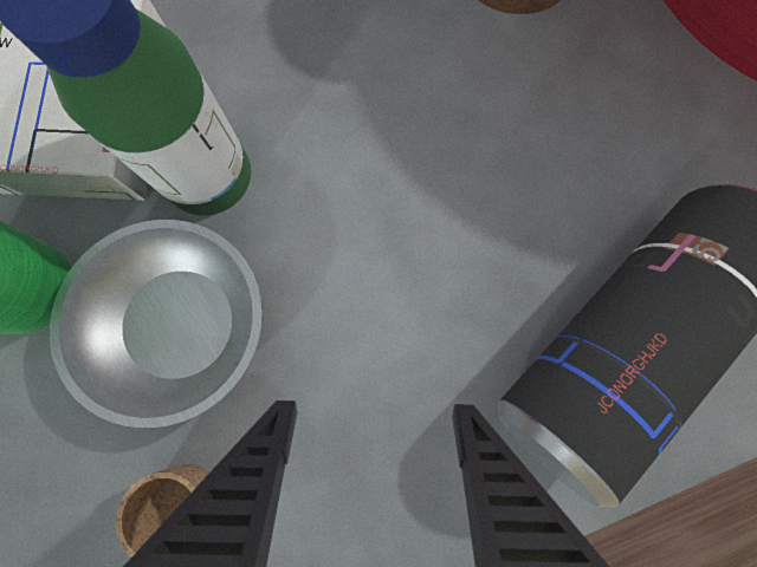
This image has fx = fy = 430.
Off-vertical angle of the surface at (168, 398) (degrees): 46
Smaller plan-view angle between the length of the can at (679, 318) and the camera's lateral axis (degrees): 45
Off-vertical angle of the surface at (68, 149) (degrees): 90
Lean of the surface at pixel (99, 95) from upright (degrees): 23
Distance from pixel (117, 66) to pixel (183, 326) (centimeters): 11.0
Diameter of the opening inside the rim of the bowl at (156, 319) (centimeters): 7.8
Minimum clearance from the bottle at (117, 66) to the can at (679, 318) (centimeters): 14.9
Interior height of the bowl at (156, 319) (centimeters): 1.9
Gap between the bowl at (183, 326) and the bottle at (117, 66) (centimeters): 1.0
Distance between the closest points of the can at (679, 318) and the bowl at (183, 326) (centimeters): 10.0
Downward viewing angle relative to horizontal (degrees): 79
